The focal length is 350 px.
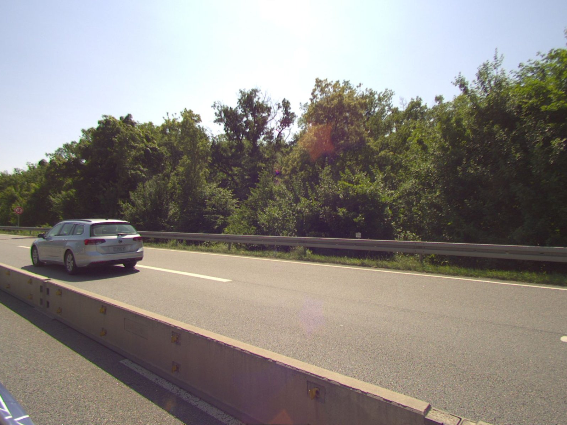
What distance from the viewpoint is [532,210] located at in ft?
31.5

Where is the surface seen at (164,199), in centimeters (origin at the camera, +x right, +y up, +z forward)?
(-883, 93, 2603)

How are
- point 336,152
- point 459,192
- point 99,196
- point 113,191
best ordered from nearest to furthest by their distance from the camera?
point 459,192
point 336,152
point 113,191
point 99,196

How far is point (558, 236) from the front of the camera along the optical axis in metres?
9.64

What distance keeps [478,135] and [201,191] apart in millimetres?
17687

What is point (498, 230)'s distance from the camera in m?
10.4

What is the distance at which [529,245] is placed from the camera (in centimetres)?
812

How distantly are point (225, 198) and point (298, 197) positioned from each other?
412 inches

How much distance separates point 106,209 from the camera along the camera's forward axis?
1221 inches

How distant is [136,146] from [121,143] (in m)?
4.66

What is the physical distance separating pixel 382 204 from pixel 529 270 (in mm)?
5360

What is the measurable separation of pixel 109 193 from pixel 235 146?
12683 millimetres

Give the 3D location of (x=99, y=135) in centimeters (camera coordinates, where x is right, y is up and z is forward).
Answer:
(-1807, 734, 3402)

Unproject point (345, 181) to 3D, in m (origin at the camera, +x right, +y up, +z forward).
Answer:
(2.67, 1.33, 15.49)

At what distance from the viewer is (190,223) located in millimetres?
23485

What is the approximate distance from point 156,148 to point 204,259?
26.8 meters

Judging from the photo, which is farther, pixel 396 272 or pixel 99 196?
pixel 99 196

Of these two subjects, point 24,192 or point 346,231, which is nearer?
point 346,231

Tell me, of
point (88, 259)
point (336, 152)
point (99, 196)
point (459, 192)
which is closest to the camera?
point (88, 259)

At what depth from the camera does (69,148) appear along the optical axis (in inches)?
2306

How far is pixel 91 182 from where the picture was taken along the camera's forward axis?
1347 inches

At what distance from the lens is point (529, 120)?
1165 centimetres

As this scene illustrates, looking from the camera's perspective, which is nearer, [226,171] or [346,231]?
[346,231]
